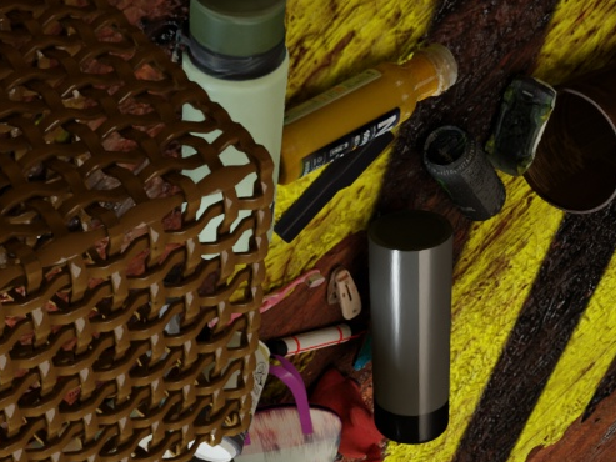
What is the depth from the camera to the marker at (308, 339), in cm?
122.2
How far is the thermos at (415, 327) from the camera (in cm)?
118.7
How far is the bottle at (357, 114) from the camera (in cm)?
95.4
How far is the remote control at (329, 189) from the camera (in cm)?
103.9
